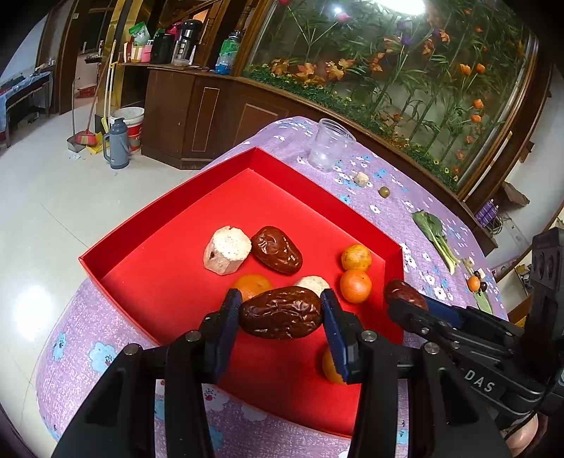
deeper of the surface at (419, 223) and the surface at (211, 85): the surface at (211, 85)
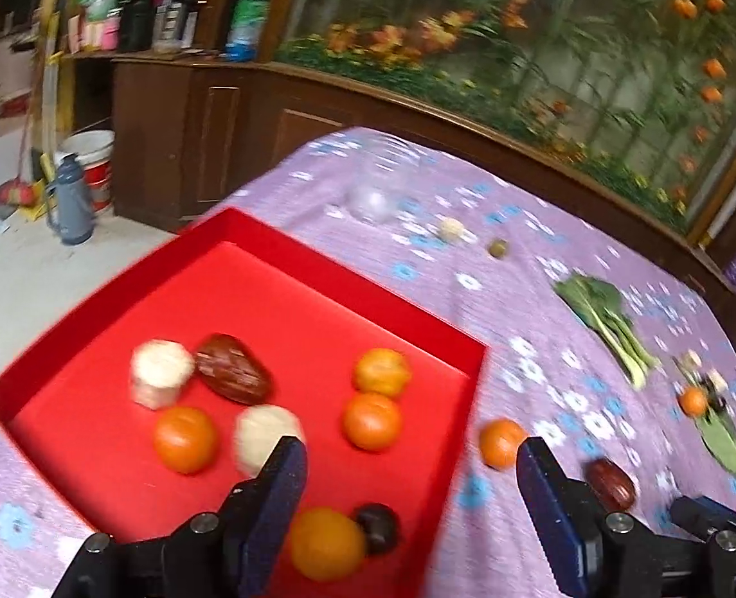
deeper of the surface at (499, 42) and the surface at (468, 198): the surface at (499, 42)
